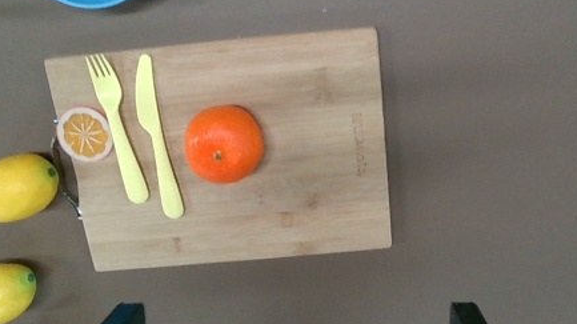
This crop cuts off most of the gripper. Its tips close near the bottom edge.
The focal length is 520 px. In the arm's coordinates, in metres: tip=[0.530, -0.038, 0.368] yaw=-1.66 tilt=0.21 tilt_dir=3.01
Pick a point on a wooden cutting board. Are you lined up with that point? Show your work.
Wooden cutting board: pixel (300, 87)
Going straight down, the gripper lands at: (324, 72)
Error right in the picture ≈ -0.024 m
Error up in the picture ≈ -0.014 m
Picture right, in the arm's axes = (cos(yaw), sin(yaw)) = (cos(-1.66), sin(-1.66)) = (-0.089, -0.996)
Picture up, in the arm's axes = (-sin(yaw), cos(yaw)) = (0.996, -0.089)
Move = error right * picture right + error up * picture up = -0.024 * (-0.089, -0.996) + (-0.014) * (0.996, -0.089) = (-0.012, 0.025) m
Goal = tip + move = (0.530, -0.038) + (-0.012, 0.025) = (0.518, -0.013) m
Distance to move = sqrt((-0.012)^2 + 0.025^2) = 0.028 m
Lined up (within 0.02 m)? 0.028 >= 0.02, so no
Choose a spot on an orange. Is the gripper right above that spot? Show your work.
Orange: pixel (223, 143)
Going straight down, the gripper lands at: (324, 72)
Error right in the picture ≈ -0.093 m
Error up in the picture ≈ -0.051 m
Picture right, in the arm's axes = (cos(yaw), sin(yaw)) = (cos(-1.66), sin(-1.66)) = (-0.089, -0.996)
Picture up, in the arm's axes = (-sin(yaw), cos(yaw)) = (0.996, -0.089)
Move = error right * picture right + error up * picture up = -0.093 * (-0.089, -0.996) + (-0.051) * (0.996, -0.089) = (-0.043, 0.097) m
Goal = tip + move = (0.530, -0.038) + (-0.043, 0.097) = (0.487, 0.059) m
Distance to move = sqrt((-0.043)^2 + 0.097^2) = 0.106 m
Lined up (within 0.02 m)? 0.106 >= 0.02, so no
